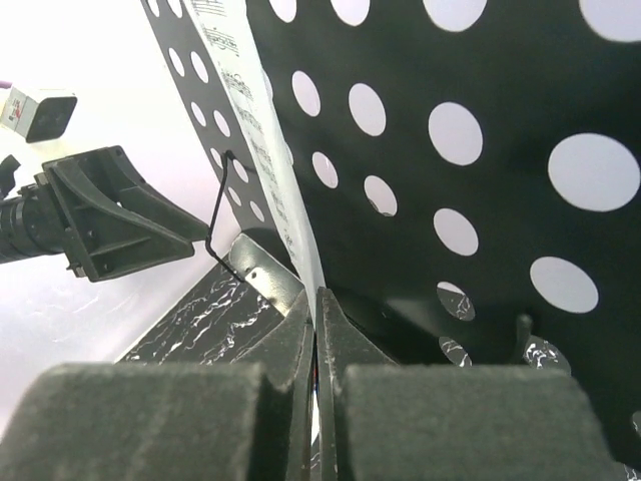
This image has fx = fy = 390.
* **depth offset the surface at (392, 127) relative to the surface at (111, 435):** 121 millimetres.
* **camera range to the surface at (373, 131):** 162 millimetres.
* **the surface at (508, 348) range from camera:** 167 millimetres.
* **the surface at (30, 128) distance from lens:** 296 millimetres.
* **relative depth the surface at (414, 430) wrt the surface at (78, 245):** -281 millimetres.
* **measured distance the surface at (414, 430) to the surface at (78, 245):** 345 millimetres.
